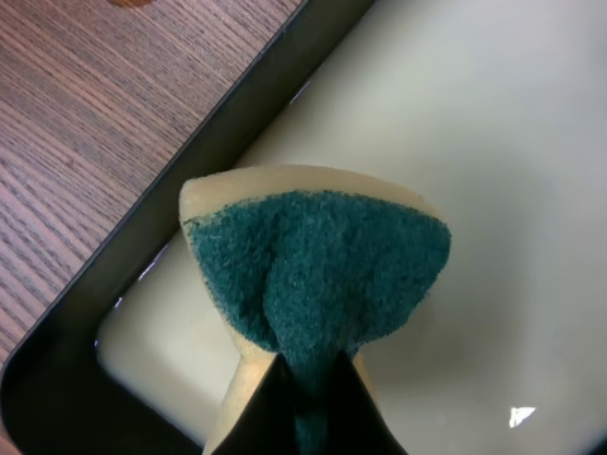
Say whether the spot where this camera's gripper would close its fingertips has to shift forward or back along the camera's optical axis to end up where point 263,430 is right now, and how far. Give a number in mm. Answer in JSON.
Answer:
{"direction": "back", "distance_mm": 34}

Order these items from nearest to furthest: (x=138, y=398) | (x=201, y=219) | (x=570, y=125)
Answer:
1. (x=201, y=219)
2. (x=570, y=125)
3. (x=138, y=398)

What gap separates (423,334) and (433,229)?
7.1 cm

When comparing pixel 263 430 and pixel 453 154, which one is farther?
pixel 453 154

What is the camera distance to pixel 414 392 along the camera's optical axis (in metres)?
0.15

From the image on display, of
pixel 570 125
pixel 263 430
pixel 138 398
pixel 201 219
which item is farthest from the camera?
pixel 138 398

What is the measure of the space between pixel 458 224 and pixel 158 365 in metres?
0.12

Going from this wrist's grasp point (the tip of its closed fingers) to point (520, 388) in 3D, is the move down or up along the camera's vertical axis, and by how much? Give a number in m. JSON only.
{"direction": "down", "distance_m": 0.027}

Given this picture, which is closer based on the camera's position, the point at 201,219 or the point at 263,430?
the point at 263,430

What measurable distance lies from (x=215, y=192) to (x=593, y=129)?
0.412 ft

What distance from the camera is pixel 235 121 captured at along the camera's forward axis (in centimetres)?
11.3

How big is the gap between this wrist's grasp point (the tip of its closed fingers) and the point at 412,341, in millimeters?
68

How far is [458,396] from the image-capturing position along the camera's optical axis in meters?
0.15

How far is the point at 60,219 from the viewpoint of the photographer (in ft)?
0.50

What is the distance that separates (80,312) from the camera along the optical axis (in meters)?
0.13

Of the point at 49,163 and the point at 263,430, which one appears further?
the point at 49,163

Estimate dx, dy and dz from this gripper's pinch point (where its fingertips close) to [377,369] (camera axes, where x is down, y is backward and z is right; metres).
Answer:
(0.019, -0.058, 0.026)

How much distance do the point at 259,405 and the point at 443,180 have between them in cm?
10.0

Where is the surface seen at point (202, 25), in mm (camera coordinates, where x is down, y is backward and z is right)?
(-67, -137, -33)

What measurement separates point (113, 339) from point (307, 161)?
3.83 inches

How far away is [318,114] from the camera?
0.14 metres

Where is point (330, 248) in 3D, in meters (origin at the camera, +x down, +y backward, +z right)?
(0.004, -0.083, 0.006)

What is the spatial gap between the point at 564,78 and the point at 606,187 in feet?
0.13

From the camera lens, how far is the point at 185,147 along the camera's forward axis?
0.10 metres

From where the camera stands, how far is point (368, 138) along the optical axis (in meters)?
0.14

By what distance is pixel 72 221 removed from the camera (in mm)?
151

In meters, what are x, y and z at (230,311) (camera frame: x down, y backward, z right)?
(0.017, -0.084, -0.015)
